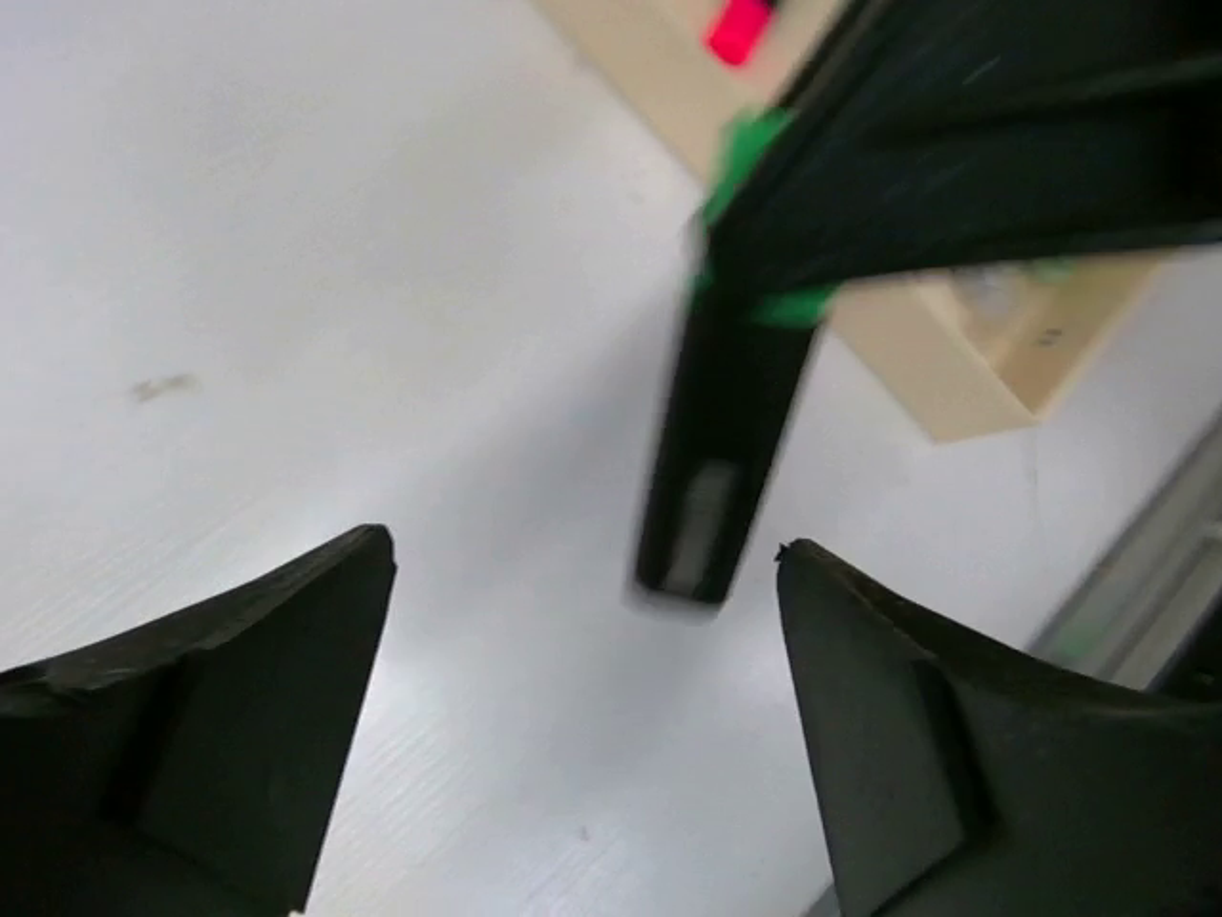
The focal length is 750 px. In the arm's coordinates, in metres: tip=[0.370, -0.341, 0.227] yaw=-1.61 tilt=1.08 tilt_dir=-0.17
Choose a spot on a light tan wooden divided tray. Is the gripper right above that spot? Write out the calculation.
Light tan wooden divided tray: pixel (974, 373)
Spot straight below the gripper: (491, 579)
Error right in the image ~ 0.216 m
Error up in the image ~ 0.097 m
Image right, in the arm's axes = (cos(yaw), sin(yaw)) = (cos(-1.61), sin(-1.61)) = (-0.039, -0.999)
Image up, in the arm's axes = (-sin(yaw), cos(yaw)) = (0.999, -0.039)
Move = error right * image right + error up * image up = 0.216 * (-0.039, -0.999) + 0.097 * (0.999, -0.039) = (0.088, -0.220) m
New position = tip + move = (0.370, -0.341) + (0.088, -0.220) = (0.458, -0.561) m
Length of the move = sqrt(0.088**2 + (-0.220)**2) = 0.237 m
Lined up (within 0.02 m)? 0.237 >= 0.02, so no
